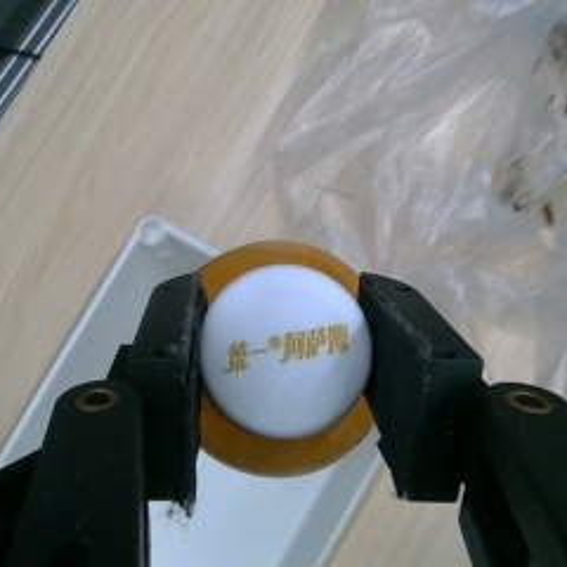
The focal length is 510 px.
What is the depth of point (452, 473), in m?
0.078
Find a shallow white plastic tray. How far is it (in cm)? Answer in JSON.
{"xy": [265, 520], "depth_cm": 37.1}
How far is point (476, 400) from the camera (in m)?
0.074
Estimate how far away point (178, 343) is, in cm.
7.9
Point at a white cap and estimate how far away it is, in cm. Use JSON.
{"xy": [287, 341], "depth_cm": 9.0}
